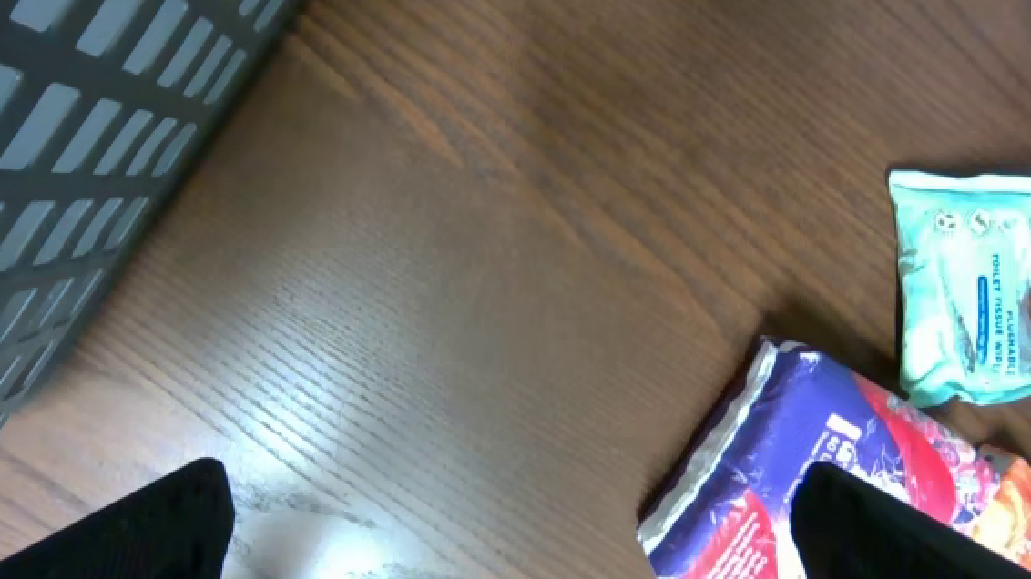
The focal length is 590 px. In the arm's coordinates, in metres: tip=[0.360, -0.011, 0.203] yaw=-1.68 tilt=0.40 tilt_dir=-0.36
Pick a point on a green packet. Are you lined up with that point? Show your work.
Green packet: at (980, 223)
Where the gripper would land: (464, 322)
Error right in the image ≈ 0.256 m
Error up in the image ≈ 0.054 m
Image right, in the arm's axes = (cos(yaw), sin(yaw)) = (cos(-1.68), sin(-1.68)) = (-0.109, -0.994)
Image up, in the arm's axes = (-sin(yaw), cos(yaw)) = (0.994, -0.109)
Move = error right × image right + error up × image up = 0.256 × (-0.109, -0.994) + 0.054 × (0.994, -0.109) = (0.026, -0.260) m
Target = tip + move = (0.360, -0.011) + (0.026, -0.260) = (0.386, -0.271) m
Length of the move = √(0.026² + (-0.260)²) = 0.261 m
Lined up (within 0.02 m)? 0.261 ≥ 0.02, so no
